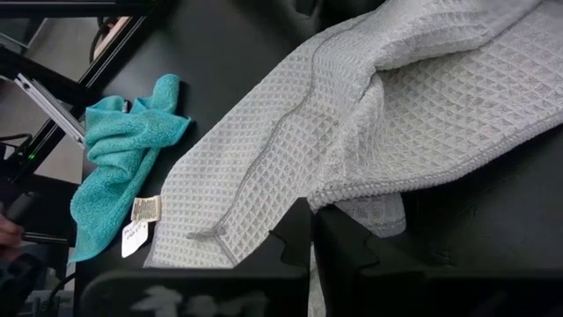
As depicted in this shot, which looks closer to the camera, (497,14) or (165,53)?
(497,14)

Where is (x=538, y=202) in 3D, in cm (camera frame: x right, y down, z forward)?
(11.7, 1.9, 12.9)

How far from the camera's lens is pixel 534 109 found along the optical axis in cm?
13.6

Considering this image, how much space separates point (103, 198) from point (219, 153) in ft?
0.585

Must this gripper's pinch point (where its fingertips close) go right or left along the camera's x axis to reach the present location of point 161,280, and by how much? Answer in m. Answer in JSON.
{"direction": "left", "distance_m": 0.025}

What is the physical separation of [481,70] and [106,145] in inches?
14.24

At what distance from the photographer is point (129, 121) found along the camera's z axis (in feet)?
1.060

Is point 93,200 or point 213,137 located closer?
point 213,137

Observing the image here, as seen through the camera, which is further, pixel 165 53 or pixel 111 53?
pixel 111 53

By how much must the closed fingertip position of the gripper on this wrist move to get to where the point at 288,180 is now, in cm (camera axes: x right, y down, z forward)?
(-0.7, -0.4, 9.2)

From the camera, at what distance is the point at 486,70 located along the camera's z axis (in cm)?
15.1

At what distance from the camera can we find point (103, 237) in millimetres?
314

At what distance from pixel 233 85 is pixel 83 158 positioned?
332 millimetres

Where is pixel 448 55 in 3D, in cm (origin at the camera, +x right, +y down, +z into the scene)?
(9.5, -6.0, 16.2)

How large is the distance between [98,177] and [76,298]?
0.142 metres

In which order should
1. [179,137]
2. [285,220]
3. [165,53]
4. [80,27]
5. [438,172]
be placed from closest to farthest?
[285,220] < [438,172] < [179,137] < [165,53] < [80,27]

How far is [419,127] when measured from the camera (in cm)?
15.7

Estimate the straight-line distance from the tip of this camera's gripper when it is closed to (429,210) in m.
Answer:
0.081

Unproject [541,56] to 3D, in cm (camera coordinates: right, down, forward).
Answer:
(13.1, -5.3, 14.3)

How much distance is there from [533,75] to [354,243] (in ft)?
0.478

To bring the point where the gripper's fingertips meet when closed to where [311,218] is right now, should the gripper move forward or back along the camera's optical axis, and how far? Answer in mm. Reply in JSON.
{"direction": "back", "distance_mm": 24}

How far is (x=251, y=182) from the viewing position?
8.70 inches

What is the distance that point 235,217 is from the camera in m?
0.220

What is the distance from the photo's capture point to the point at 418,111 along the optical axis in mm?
161

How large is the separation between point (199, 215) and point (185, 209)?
0.021m

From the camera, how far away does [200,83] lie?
33.3cm

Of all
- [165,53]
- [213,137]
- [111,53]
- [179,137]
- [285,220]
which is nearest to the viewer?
[285,220]
